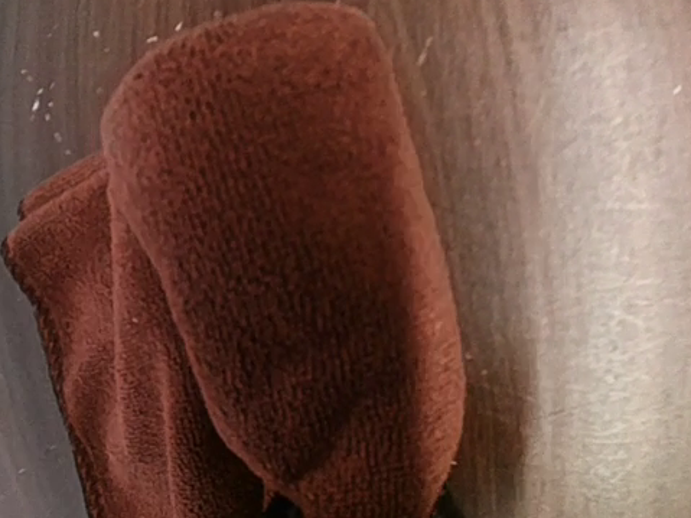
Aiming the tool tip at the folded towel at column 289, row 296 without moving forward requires 1.3cm to the left and 4.5cm up.
